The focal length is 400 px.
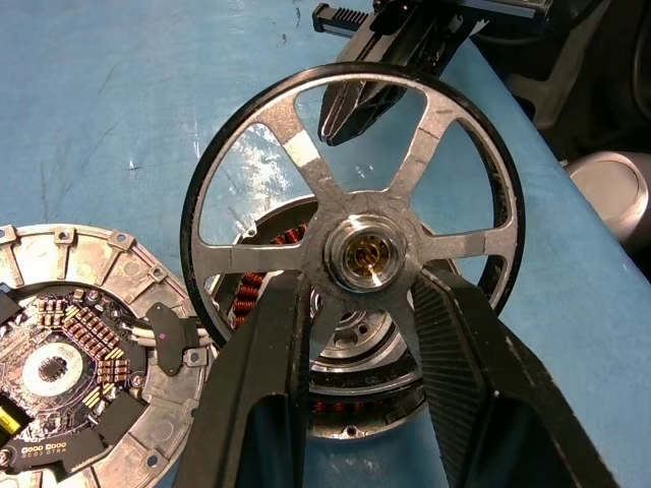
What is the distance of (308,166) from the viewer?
9.8cm

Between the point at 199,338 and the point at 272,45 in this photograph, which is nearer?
the point at 199,338

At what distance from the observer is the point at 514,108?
0.852 ft

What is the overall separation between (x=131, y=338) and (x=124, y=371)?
11mm

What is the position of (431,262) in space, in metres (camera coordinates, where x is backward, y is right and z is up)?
(-0.134, 0.035, -0.004)

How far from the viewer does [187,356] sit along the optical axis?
0.429 feet

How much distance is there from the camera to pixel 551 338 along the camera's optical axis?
0.187m

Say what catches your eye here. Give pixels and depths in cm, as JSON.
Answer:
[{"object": "spoked rotor", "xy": [356, 219], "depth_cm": 9.3}]

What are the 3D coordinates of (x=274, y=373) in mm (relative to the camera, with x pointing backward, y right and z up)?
(-64, -8, -20)

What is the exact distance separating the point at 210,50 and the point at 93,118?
0.329 ft

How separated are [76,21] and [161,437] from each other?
0.348 metres

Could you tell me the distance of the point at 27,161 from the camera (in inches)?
9.27

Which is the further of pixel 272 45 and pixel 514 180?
pixel 272 45

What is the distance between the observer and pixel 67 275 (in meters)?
0.130

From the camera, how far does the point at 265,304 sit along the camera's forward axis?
0.080 m

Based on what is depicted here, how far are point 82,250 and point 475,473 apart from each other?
132 mm

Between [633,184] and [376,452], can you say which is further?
[633,184]

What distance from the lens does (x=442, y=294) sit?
8.2 cm
